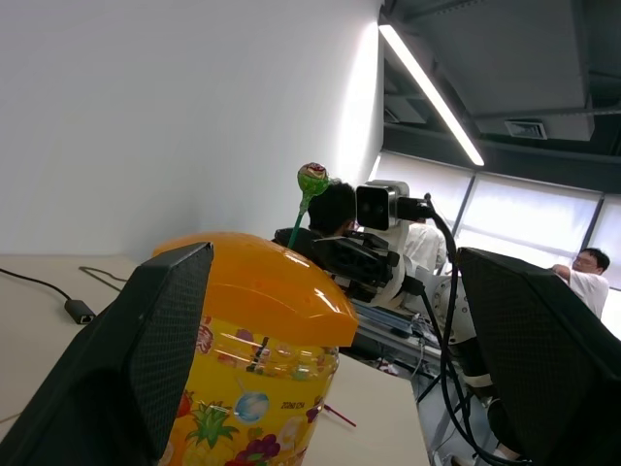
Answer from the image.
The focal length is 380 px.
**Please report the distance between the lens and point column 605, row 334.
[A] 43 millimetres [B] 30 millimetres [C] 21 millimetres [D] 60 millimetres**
D

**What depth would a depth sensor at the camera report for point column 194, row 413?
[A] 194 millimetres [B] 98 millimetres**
A

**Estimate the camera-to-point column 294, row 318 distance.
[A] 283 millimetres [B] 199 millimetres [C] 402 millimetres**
B

